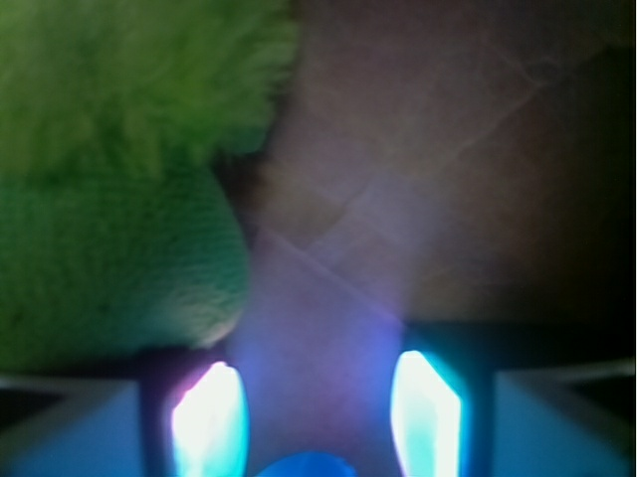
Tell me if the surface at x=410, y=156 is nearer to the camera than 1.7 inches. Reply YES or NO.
NO
